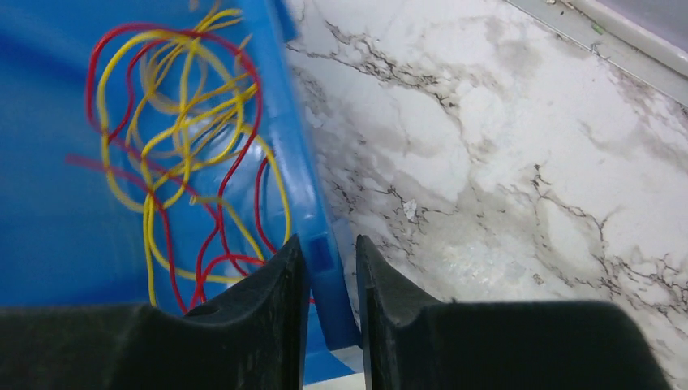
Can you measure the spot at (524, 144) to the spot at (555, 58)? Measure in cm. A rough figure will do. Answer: The distance is about 6 centimetres.
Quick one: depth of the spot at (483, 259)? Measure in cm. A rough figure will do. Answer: 22 centimetres, roughly.
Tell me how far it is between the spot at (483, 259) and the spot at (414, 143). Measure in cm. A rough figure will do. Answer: Straight line: 9 centimetres.
